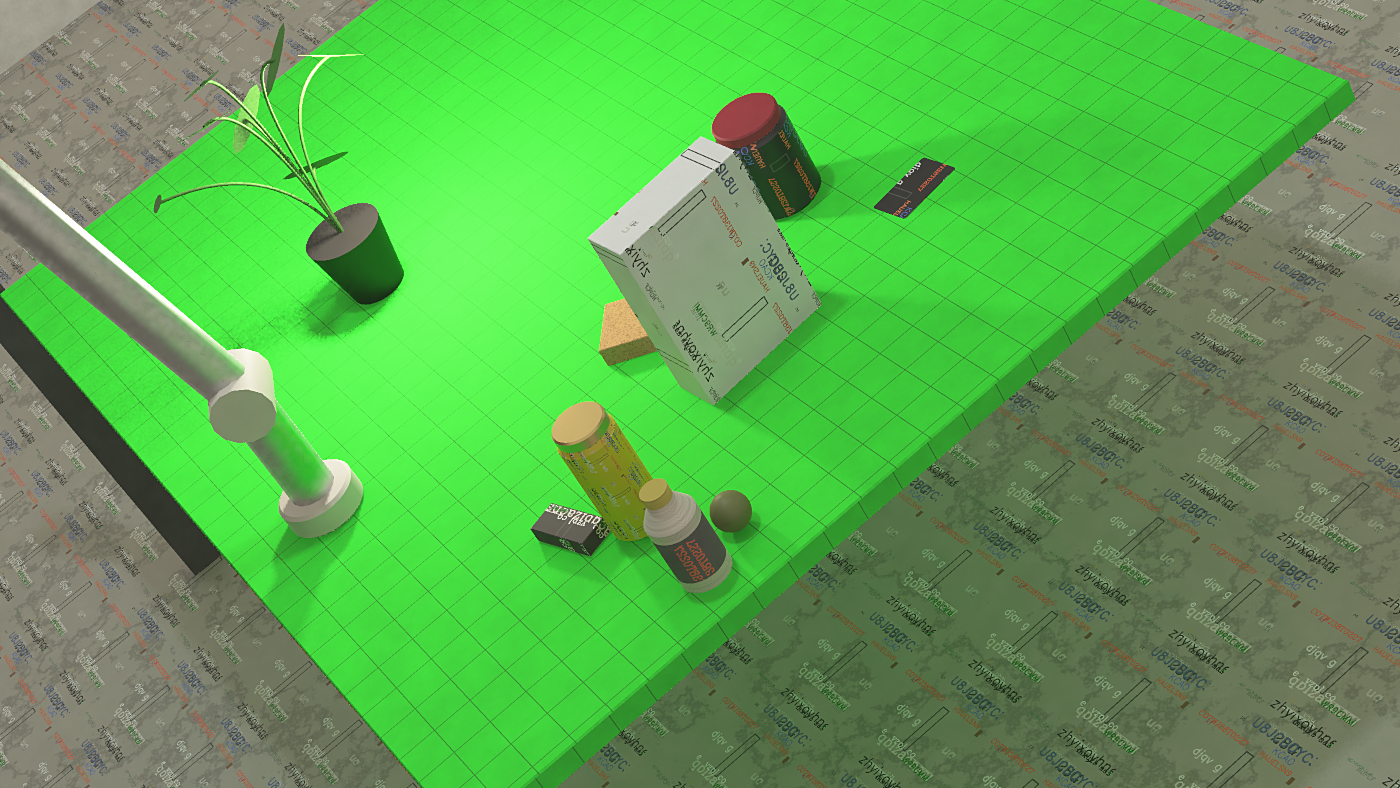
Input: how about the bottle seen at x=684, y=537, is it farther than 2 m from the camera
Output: yes
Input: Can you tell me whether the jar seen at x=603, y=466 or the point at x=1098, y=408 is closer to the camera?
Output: the jar seen at x=603, y=466
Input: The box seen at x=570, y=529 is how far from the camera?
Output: about 2.73 m
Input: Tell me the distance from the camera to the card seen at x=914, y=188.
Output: about 2.91 m
